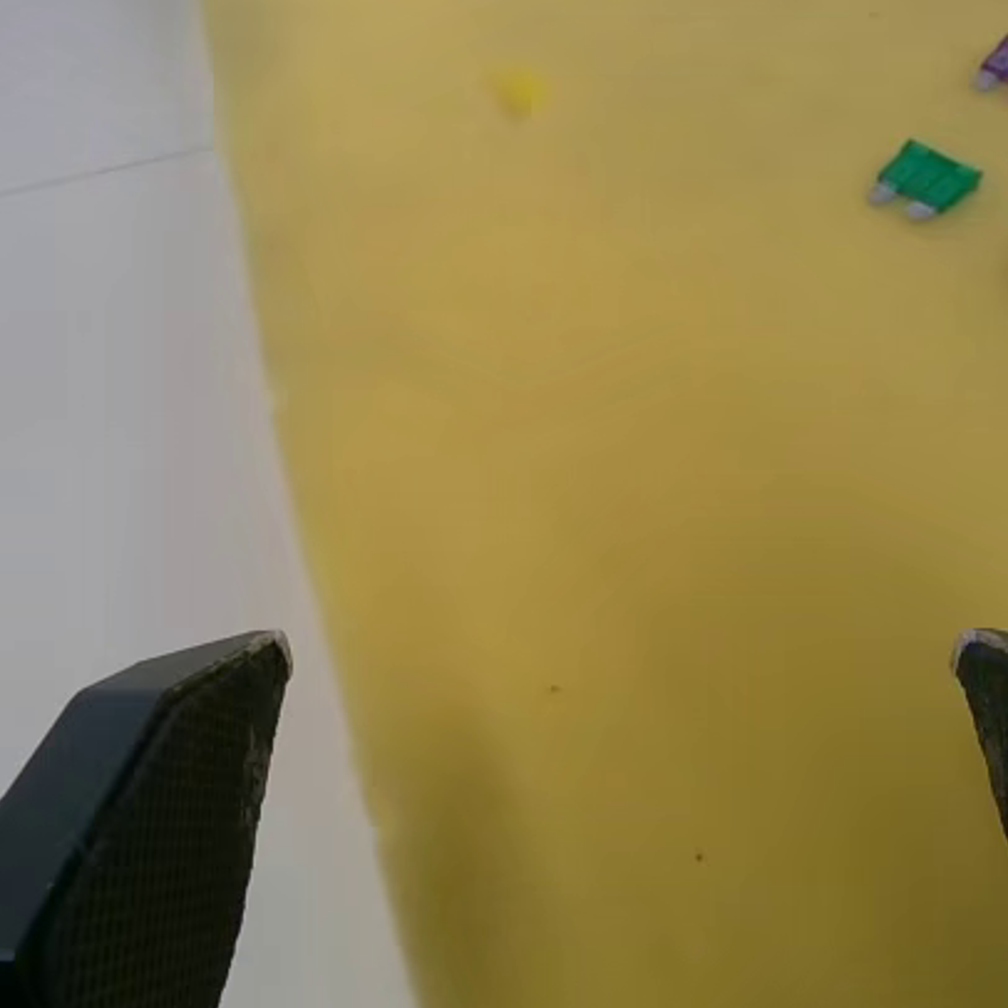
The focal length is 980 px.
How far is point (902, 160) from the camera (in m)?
0.214
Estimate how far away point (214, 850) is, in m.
0.078
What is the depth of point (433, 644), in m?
0.153
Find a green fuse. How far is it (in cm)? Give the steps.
Location: (919, 172)
Opposite edges: (884, 167), (956, 201)
Apparent size = sqrt((956 - 884)**2 + (201 - 167)**2) = 80 px
Real size ~ 1.8 cm
Distance = focal length * real size / apparent size = 980 * 1.8 / 80 = 22.1 cm
